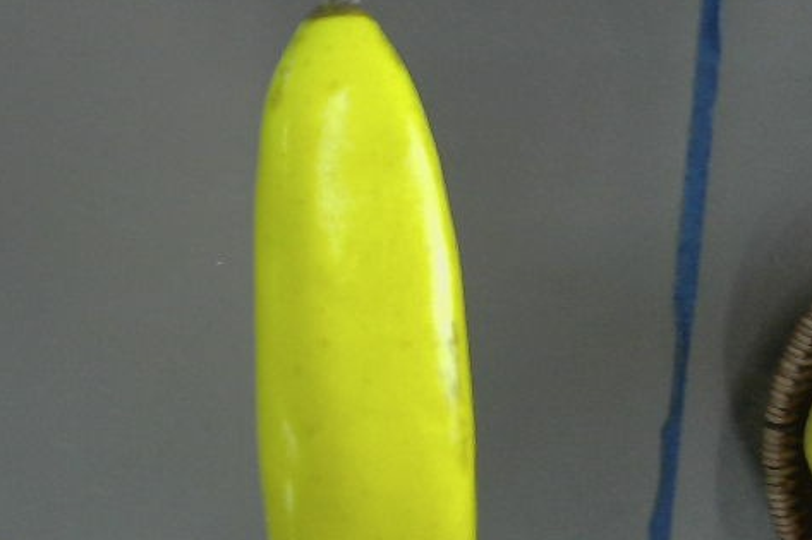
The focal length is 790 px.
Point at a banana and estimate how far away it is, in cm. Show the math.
Location: (363, 333)
Endpoints: (256, 305), (464, 302)
Apparent size = sqrt((464 - 256)^2 + (305 - 302)^2) = 208 px
Physical size: about 3.6 cm
Depth = focal length * physical size / apparent size = 790 * 3.6 / 208 = 13.7 cm
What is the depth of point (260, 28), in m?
0.415
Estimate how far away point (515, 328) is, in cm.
39.5
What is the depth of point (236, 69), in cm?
42.1
